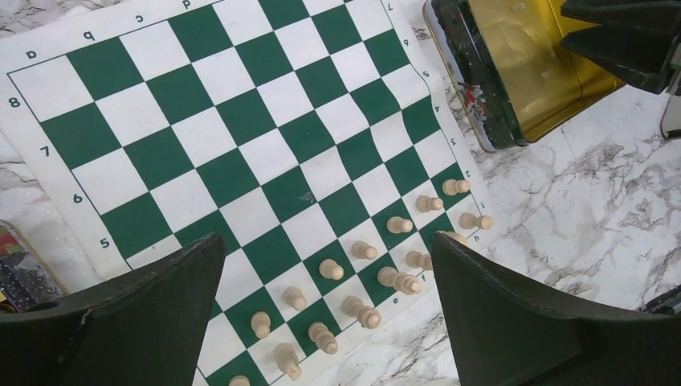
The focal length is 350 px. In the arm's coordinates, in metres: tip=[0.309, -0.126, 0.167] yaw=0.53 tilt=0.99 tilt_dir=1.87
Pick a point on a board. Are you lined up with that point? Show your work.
Board: at (244, 120)
Going straight down, the gripper lands at: (273, 233)
Error right in the image ≈ -0.026 m
Error up in the image ≈ 0.093 m
Image right, in the arm's axes = (cos(yaw), sin(yaw)) = (cos(0.53), sin(0.53)) = (0.863, 0.506)
Image up, in the arm's axes = (-sin(yaw), cos(yaw)) = (-0.506, 0.863)
Move = error right × image right + error up × image up = -0.026 × (0.863, 0.506) + 0.093 × (-0.506, 0.863) = (-0.069, 0.067) m
Goal = tip + move = (0.309, -0.126) + (-0.069, 0.067) = (0.240, -0.059) m
Length of the move = √((-0.069)² + 0.067²) = 0.096 m
Lined up (within 0.02 m)? 0.096 ≥ 0.02, so no
